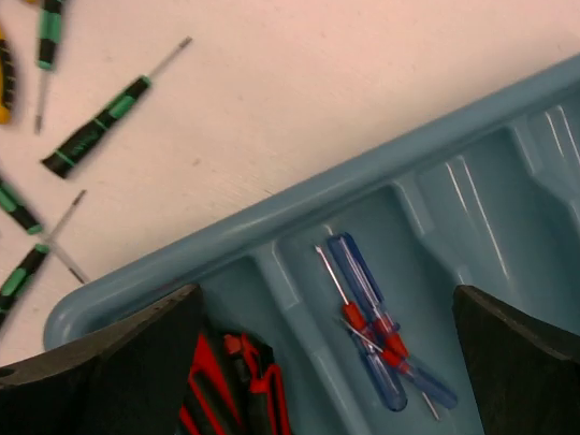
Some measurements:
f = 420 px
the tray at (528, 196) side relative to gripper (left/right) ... Right
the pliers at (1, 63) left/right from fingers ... Left: 8.9 inches
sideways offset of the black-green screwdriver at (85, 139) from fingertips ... Left: 6.9 inches
